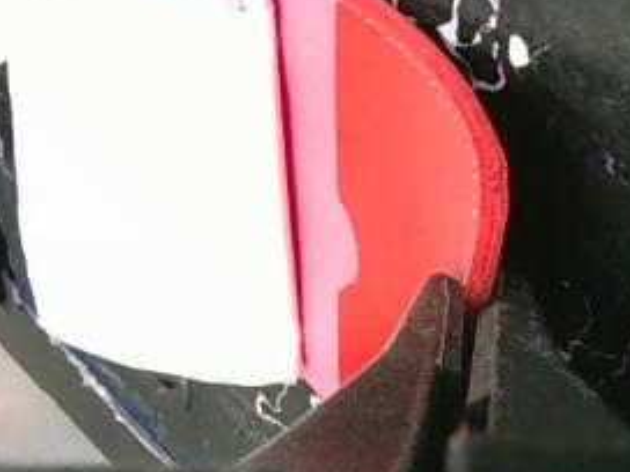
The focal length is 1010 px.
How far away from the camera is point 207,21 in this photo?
0.178 m

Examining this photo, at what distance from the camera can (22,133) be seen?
21.5 cm

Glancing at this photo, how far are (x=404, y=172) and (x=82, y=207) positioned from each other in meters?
0.083

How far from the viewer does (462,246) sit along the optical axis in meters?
0.143

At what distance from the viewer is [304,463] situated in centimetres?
8.1

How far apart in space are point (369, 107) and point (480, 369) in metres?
0.068

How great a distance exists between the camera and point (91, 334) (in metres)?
0.235

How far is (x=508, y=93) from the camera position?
0.144 meters

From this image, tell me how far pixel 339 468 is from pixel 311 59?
0.105m

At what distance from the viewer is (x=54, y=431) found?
1.560 ft

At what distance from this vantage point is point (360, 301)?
0.627 feet

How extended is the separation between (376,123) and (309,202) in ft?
0.109

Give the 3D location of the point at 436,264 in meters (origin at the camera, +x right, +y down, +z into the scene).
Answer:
(0.019, 0.004, 0.157)

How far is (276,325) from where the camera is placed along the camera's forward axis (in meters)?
0.209

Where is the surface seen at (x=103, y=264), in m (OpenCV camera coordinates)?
(-0.042, 0.006, 0.222)

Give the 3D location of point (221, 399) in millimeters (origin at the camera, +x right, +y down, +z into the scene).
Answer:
(-24, 45, 297)
